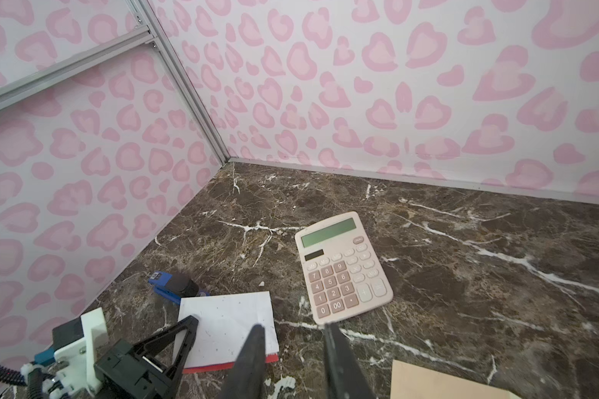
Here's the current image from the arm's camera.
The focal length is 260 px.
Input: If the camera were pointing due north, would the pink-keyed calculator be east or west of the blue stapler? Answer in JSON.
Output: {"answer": "east"}
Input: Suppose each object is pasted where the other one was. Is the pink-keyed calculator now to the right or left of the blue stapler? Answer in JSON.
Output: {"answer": "left"}
